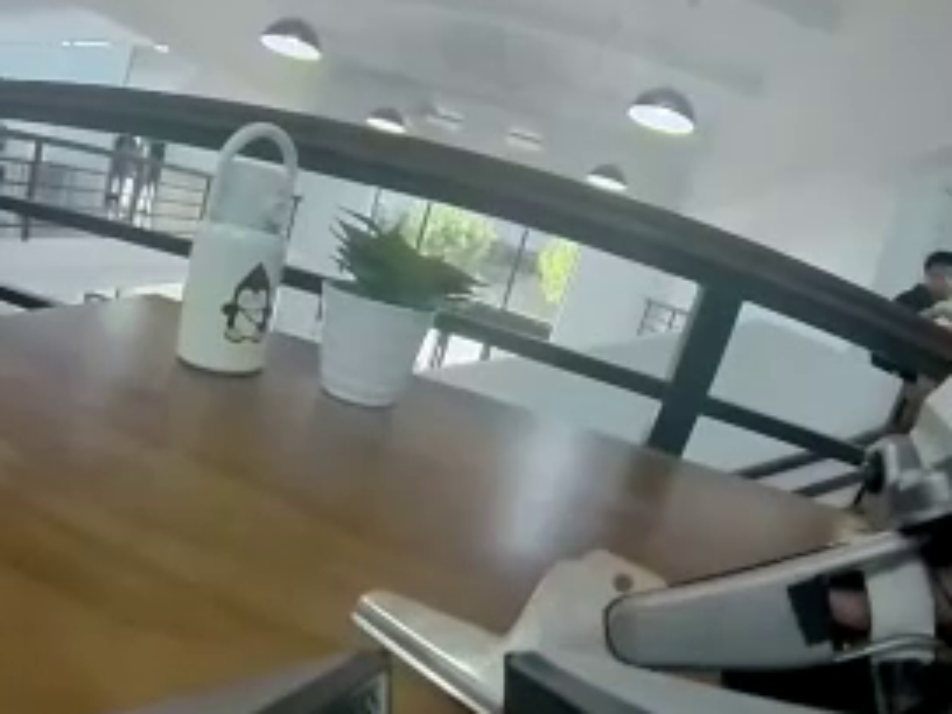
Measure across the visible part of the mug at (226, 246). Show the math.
True size ≈ 7.9 cm
Endpoints: (192, 239), (285, 258)
Size in pixels = √((285 - 192)² + (258 - 239)²) = 95 px
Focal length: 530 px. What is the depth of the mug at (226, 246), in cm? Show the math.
Depth = focal length × true size / size in pixels = 530 × 7.9 / 95 = 44.1 cm
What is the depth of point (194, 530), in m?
0.24
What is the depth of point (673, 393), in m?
0.72
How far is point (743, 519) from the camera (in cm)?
45.3
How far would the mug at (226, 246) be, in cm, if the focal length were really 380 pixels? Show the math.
Depth = focal length × true size / size in pixels = 380 × 7.9 / 95 = 31.6 cm
